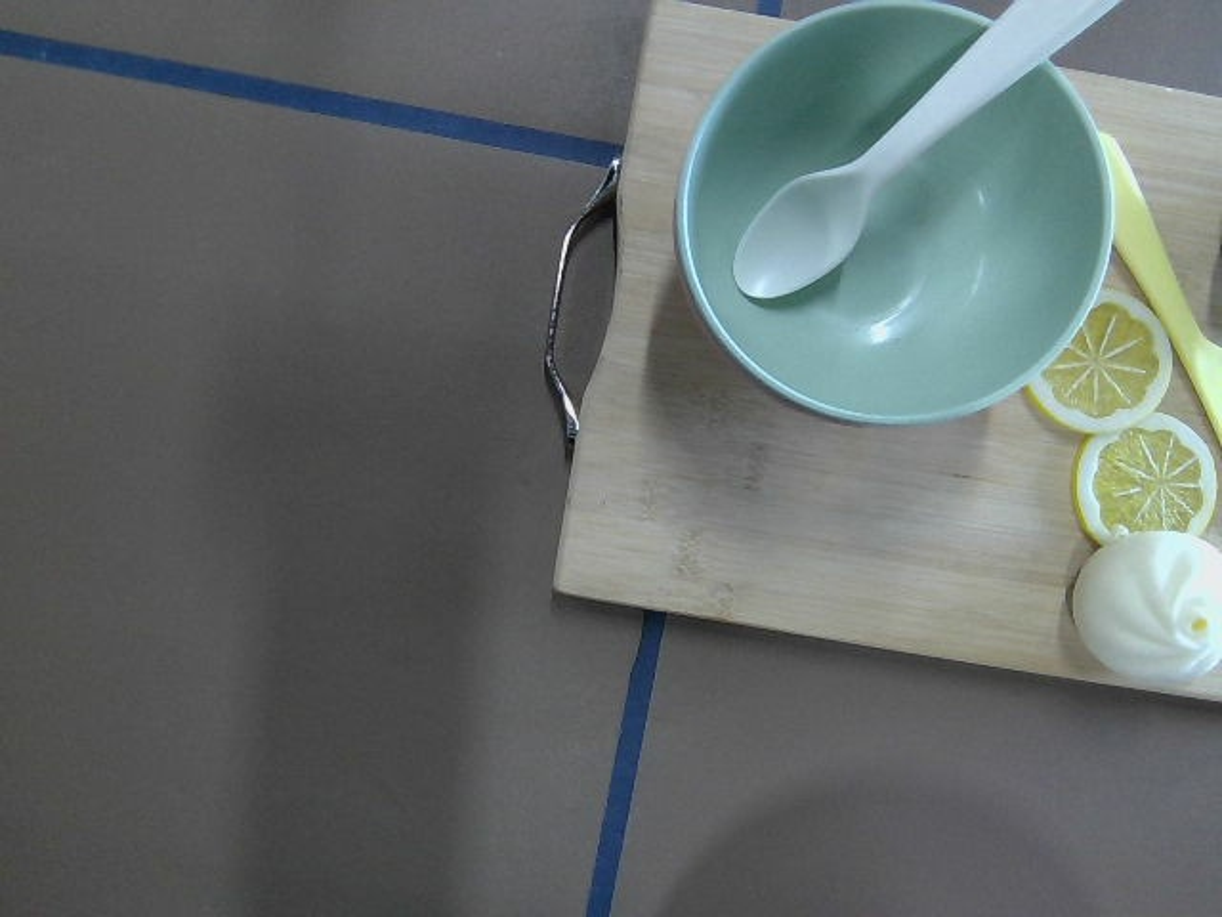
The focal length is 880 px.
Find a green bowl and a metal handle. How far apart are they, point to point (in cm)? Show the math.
Green bowl: pixel (969, 281), depth ≈ 31.8 cm
Metal handle: pixel (600, 205), depth ≈ 35.8 cm
Offset in the image plane ≈ 13.9 cm
Depth offset = 35.8 − 31.8 = 4.0 cm
Straight-line distance = √(offset in the image plane² + depth offset²) = √(13.9² + 4.0²) = 14.5 cm
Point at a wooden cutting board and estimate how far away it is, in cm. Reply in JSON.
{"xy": [728, 505], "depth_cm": 35.1}
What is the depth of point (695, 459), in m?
0.35
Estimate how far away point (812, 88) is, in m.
0.30
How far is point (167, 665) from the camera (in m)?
0.36
